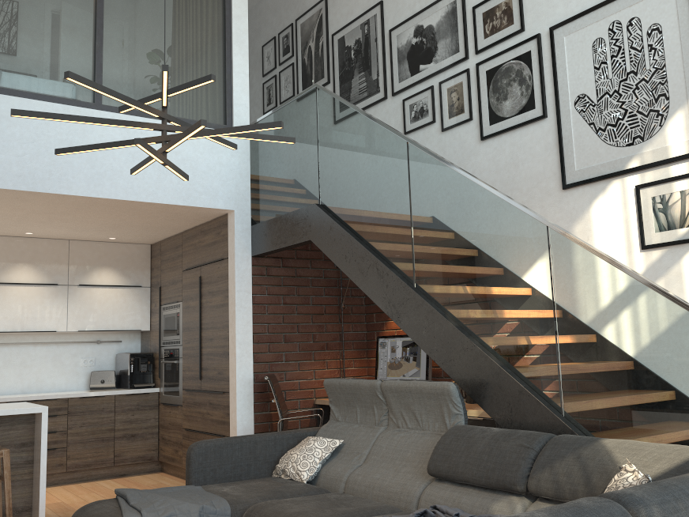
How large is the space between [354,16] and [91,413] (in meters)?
4.76

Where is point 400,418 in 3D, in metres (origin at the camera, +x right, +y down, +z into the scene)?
(0.33, 0.95, 4.17)

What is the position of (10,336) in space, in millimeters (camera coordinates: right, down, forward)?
(-3379, 787, 7122)

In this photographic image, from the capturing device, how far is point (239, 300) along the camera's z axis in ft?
19.6

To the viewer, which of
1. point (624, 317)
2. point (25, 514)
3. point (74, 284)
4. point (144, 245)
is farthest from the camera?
point (144, 245)

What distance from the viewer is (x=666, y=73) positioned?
4.25m

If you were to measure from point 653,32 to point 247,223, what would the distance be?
11.4 feet

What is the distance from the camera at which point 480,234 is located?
3.91 m

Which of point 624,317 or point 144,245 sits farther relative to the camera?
point 144,245

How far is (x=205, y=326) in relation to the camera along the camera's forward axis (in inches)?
254

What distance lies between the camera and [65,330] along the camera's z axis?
7.13m

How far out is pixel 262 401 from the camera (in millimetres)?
5980

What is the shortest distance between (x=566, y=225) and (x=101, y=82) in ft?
12.2

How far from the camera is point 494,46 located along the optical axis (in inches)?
215

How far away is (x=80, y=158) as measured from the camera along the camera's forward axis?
211 inches

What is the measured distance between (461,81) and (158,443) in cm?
469

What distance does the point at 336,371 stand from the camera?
21.1 ft

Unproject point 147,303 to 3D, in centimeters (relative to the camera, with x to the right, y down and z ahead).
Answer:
(-214, 49, 764)

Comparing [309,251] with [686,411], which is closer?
[686,411]

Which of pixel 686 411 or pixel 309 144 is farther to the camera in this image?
pixel 309 144

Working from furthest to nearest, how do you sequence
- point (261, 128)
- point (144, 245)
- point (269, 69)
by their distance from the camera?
point (269, 69) > point (144, 245) > point (261, 128)

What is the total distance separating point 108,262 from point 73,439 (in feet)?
5.99

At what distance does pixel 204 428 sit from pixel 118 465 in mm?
1285
